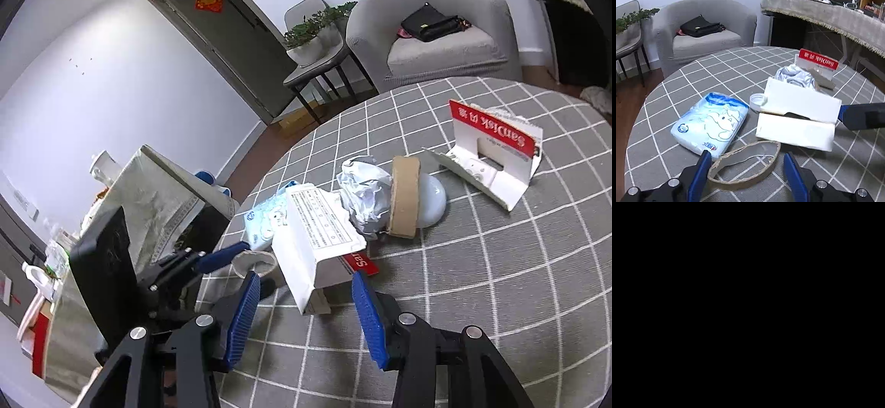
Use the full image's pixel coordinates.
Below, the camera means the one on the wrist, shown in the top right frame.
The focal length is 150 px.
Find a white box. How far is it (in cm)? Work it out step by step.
Position in the image: (797, 122)
Edges: (793, 145), (797, 118)
Apparent size = sqrt((797 - 793)**2 + (145 - 118)**2) = 27 px
Actual size ~ 2.4 cm
Depth = focal length * actual size / apparent size = 150 * 2.4 / 27 = 13.3 cm
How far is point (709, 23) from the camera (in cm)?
104.3
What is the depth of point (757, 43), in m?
1.627
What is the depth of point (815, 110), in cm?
13.0
